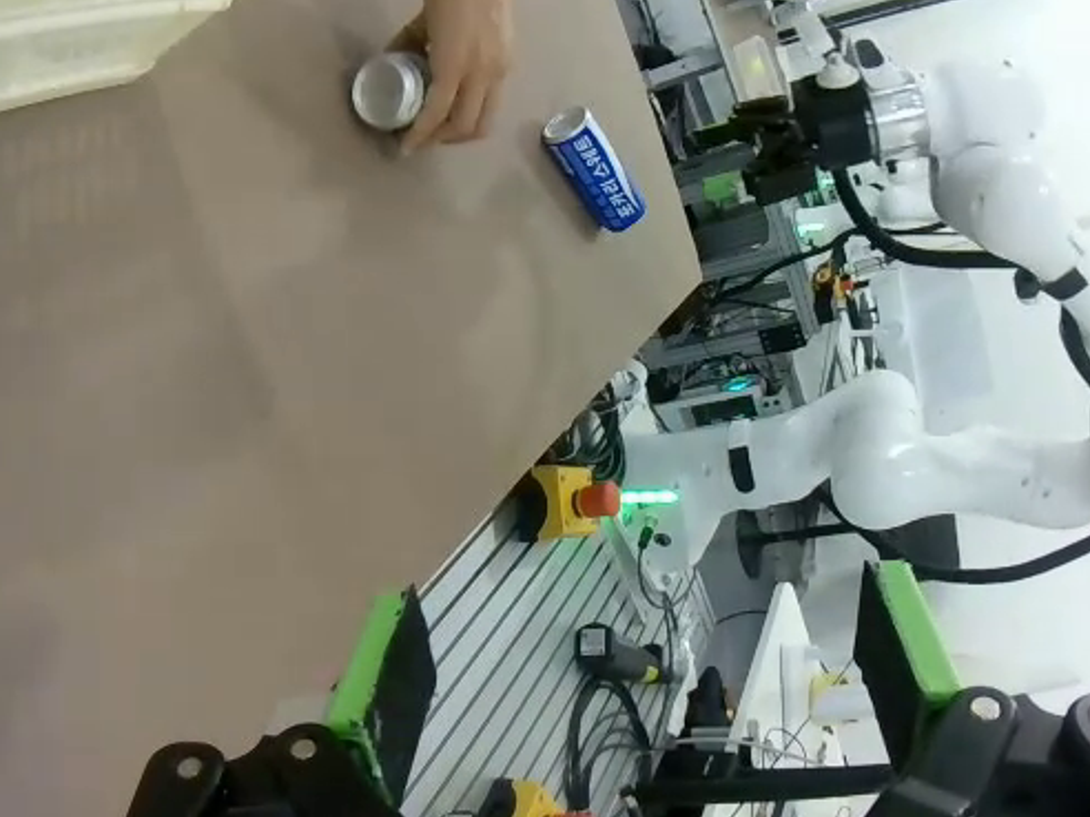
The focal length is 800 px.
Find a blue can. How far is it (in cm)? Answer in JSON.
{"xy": [574, 138], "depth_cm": 74.1}
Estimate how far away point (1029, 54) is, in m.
3.399
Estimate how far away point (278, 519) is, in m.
0.403
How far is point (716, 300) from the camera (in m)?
2.901
